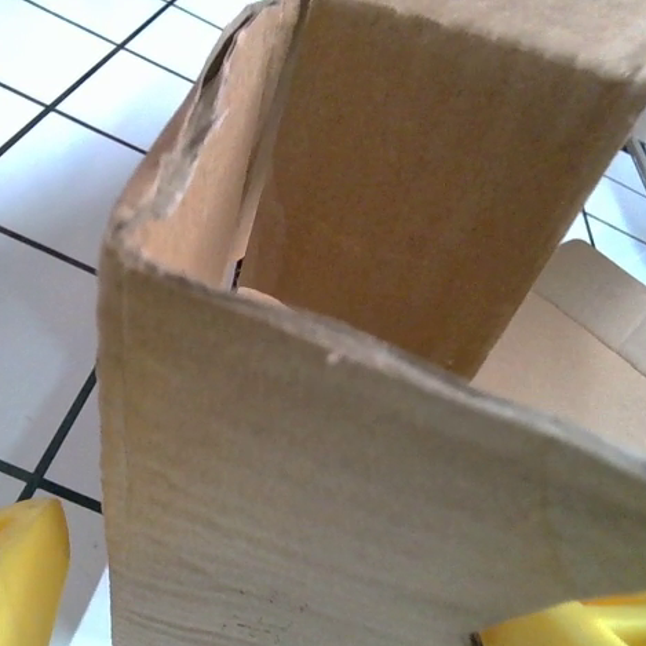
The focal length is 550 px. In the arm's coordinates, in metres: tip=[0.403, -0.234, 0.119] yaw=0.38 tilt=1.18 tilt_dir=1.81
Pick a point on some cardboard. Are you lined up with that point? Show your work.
Cardboard: pixel (317, 492)
Going straight down, the gripper lands at: (139, 643)
Error right in the picture ≈ -0.007 m, ignoring height (the point only appears right of the landing spot because of the viewpoint)
Error up in the picture ≈ -0.011 m, ignoring height (the point only appears above the landing spot because of the viewpoint)
Picture right, in the arm's axes = (cos(yaw), sin(yaw)) = (cos(0.38), sin(0.38)) = (0.929, 0.371)
Picture up, in the arm's axes = (-sin(yaw), cos(yaw)) = (-0.371, 0.929)
Move = error right * picture right + error up * picture up = -0.007 * (0.929, 0.371) + (-0.011) * (-0.371, 0.929) = (-0.002, -0.013) m
Target = tip + move = (0.403, -0.234) + (-0.002, -0.013) = (0.401, -0.247) m
Distance to move = sqrt((-0.002)^2 + (-0.013)^2) = 0.013 m
Lined up (within 0.02 m)? 0.013 < 0.02, so yes
